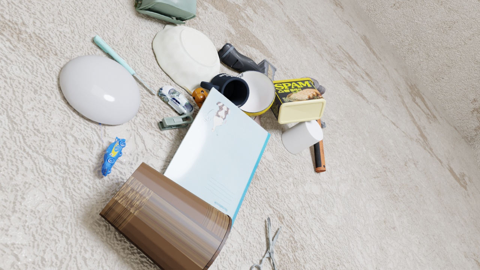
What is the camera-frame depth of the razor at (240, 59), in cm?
97.4
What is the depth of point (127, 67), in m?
0.698
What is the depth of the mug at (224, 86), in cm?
79.9
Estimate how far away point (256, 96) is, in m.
0.863
